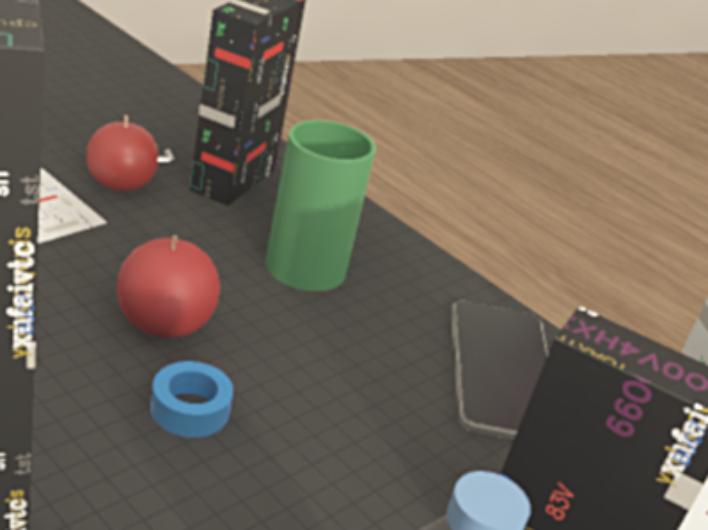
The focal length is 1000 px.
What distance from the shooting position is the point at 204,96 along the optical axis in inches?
32.36

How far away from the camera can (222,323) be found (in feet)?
2.376

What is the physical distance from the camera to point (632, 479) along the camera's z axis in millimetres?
506

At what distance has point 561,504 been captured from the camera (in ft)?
1.752

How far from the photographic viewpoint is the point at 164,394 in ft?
2.036

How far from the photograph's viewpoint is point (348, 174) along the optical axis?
0.730 meters

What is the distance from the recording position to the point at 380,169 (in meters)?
2.846
